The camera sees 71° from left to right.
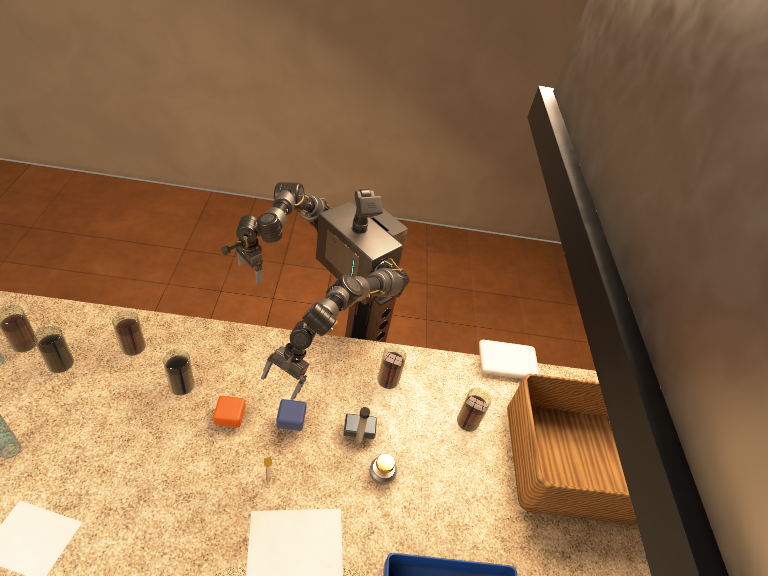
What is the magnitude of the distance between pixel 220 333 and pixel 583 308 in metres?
1.770

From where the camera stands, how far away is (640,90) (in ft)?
2.695

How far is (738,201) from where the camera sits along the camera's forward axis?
0.574 meters

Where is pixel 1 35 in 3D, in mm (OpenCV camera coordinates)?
(-2579, -1703, 3638)

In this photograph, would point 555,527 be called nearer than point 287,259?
Yes

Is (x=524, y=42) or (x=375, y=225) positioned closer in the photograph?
(x=375, y=225)

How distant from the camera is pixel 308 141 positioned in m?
4.085

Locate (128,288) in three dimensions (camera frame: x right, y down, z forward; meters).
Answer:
(-1.708, 0.003, 3.606)

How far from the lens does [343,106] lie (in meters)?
3.869

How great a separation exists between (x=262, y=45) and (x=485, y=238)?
225.5 centimetres

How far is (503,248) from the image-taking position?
4.476m

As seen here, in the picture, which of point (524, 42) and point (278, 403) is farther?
point (524, 42)

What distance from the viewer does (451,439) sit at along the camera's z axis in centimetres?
210.0

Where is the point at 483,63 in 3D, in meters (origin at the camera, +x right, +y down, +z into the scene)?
(0.663, -1.497, 3.597)

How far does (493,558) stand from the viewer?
1.812 metres

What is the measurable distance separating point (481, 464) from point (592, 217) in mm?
1387

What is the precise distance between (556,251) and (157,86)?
3343 mm

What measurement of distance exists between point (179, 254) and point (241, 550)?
2633 mm

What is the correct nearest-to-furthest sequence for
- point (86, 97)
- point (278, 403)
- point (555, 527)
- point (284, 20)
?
point (555, 527) < point (278, 403) < point (284, 20) < point (86, 97)

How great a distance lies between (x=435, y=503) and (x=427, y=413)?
0.362 meters

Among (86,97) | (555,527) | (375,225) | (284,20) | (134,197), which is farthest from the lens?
(134,197)

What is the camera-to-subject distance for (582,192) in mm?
952

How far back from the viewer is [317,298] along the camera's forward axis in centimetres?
379.0
